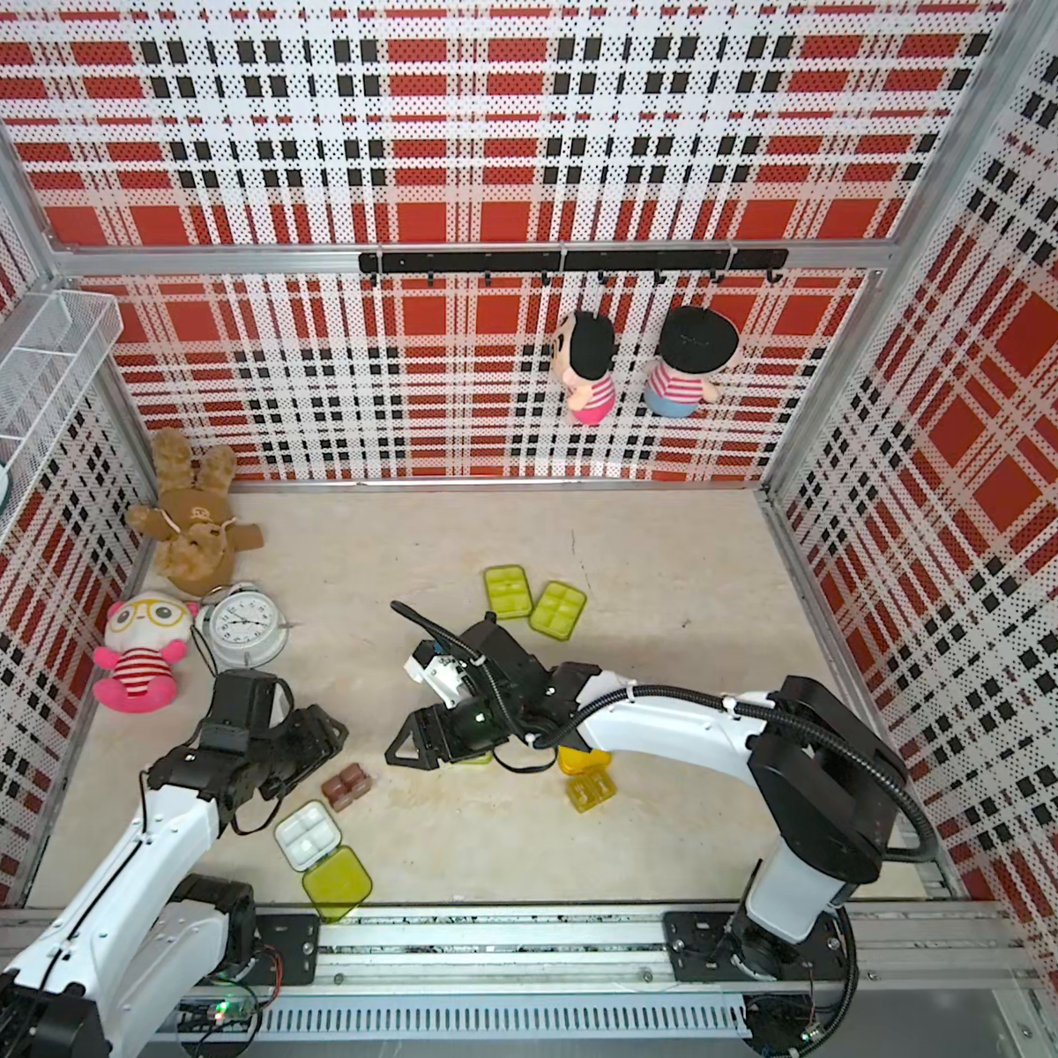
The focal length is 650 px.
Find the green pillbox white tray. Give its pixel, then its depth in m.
(555, 614), 1.033 m
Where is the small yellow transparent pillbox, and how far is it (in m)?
(585, 793), 0.851 m
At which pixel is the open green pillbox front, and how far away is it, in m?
(336, 885), 0.804 m
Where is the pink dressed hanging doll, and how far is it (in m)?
(584, 349), 0.990 m
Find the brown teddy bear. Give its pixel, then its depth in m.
(194, 524), 1.043 m
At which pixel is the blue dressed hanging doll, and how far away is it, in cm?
(695, 342), 93.9 cm
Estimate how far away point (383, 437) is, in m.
1.22
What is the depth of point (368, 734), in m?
0.91
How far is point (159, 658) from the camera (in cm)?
94.9
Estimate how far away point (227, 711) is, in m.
0.66
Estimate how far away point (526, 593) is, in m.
1.07
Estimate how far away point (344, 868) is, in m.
0.81
